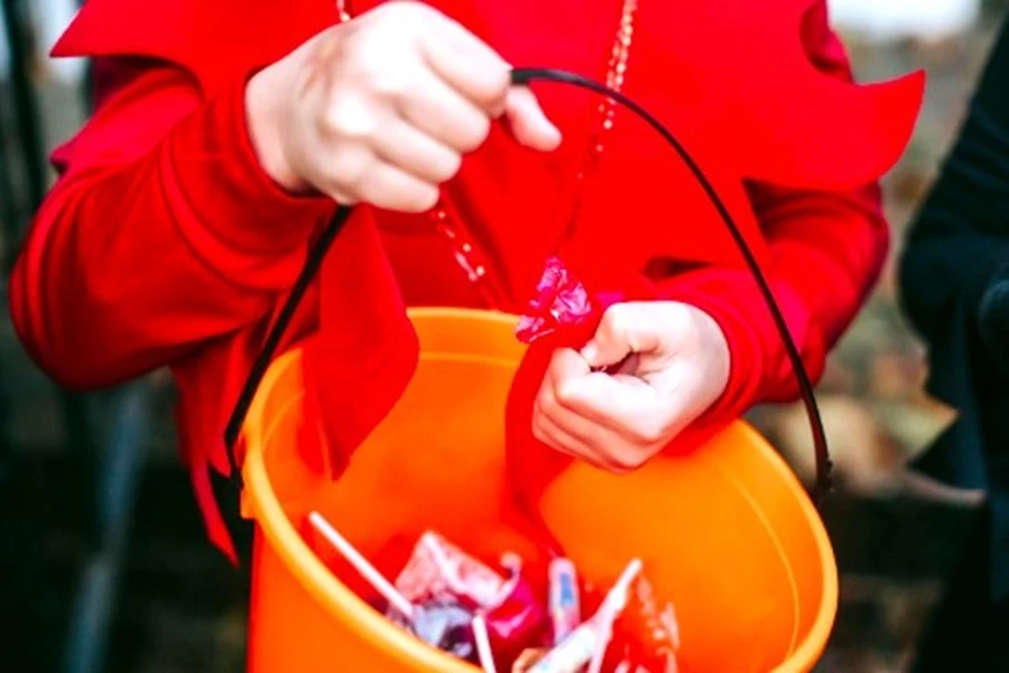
- Depth of the lollipop stick at x=362, y=565 from the viewer in cm? Return JSON.
- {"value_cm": 85.5}
